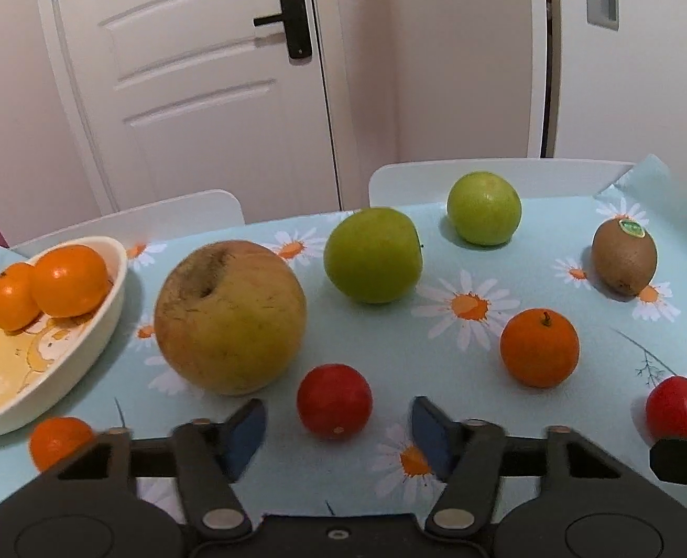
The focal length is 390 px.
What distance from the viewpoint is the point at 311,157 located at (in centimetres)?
116.4

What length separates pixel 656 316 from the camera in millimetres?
191

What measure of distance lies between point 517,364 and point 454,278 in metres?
0.087

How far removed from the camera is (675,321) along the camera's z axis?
0.608 feet

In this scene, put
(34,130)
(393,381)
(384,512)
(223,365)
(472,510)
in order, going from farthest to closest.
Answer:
(34,130)
(393,381)
(223,365)
(384,512)
(472,510)

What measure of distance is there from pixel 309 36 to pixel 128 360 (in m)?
1.035

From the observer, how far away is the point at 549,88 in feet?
1.096

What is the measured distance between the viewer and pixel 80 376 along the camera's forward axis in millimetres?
185

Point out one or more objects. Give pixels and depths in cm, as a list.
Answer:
- large yellow-brown apple (230,316): 14.8 cm
- cream ceramic bowl (98,316): 19.0 cm

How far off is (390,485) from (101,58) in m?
1.309

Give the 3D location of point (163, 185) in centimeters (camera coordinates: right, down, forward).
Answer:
(-58.4, -31.7, 116.6)

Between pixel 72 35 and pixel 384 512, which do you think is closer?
pixel 384 512

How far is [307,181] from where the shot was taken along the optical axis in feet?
3.976

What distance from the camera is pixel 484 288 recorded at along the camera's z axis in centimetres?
22.9

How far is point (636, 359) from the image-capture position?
0.169 meters

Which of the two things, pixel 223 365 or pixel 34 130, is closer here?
pixel 223 365

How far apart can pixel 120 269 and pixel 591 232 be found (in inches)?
13.79

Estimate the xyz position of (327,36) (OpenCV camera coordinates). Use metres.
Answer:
(-0.041, -0.680, 0.944)
